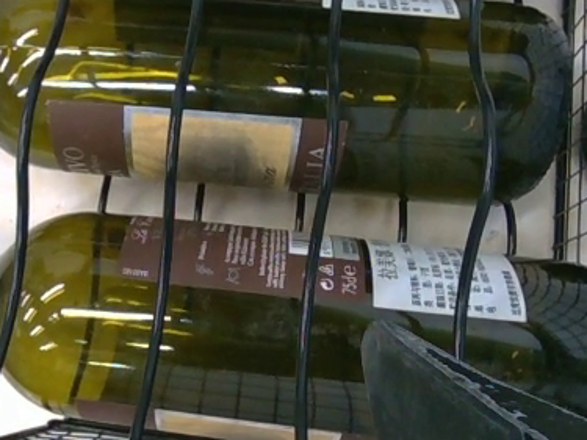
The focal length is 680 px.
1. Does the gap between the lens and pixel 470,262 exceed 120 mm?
Yes
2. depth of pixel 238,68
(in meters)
0.227 m
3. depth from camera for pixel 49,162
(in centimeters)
23.9 cm
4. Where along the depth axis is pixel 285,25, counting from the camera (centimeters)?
23.3 cm
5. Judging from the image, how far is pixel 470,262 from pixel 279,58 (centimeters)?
8.9 cm
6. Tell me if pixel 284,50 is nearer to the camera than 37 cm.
Yes
